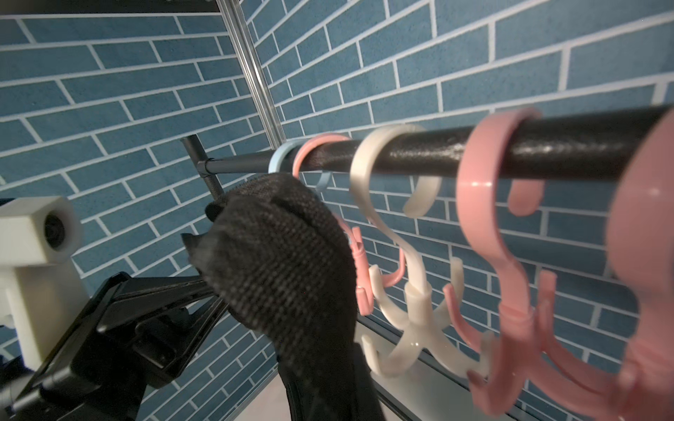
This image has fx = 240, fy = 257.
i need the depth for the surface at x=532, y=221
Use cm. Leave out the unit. 31.7
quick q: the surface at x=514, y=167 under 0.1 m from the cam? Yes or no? yes
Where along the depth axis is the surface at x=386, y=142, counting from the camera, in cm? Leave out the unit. 9.0
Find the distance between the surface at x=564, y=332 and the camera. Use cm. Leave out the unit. 35.3
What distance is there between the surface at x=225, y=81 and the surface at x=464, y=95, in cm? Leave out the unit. 50.1
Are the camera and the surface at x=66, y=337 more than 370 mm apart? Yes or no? no
